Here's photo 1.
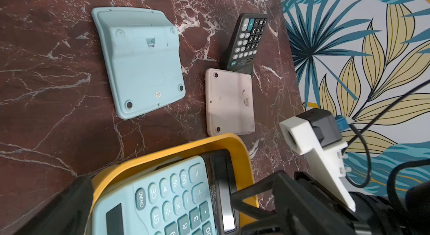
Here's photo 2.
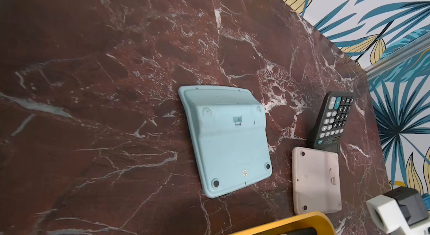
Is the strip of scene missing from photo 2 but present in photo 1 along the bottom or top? bottom
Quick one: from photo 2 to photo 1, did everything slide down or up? up
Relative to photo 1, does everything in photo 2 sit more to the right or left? right
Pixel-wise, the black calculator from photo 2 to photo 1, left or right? left
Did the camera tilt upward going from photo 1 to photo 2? yes
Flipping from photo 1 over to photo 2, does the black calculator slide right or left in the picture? right
